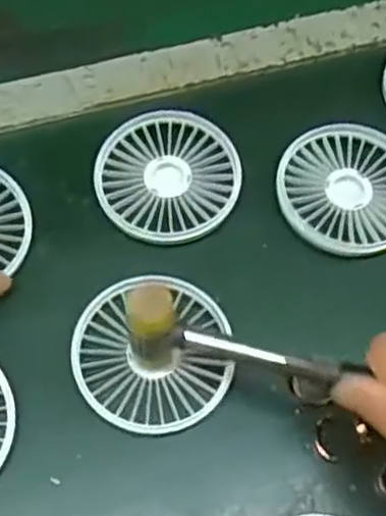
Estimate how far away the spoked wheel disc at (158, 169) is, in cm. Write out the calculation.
Edges: (93, 177), (242, 177)
Physical span ≈ 9.2 cm
Span in pixels = 242 - 93 = 149 px
Focal length ≈ 750 px
Depth = focal length × physical span / span in pixels = 750 × 9.2 / 149 = 46.3 cm
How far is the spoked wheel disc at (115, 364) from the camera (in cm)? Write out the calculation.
Edges: (70, 365), (235, 365)
Physical span ≈ 9.2 cm
Span in pixels = 235 - 70 = 165 px
Depth = focal length × physical span / span in pixels = 750 × 9.2 / 165 = 41.8 cm
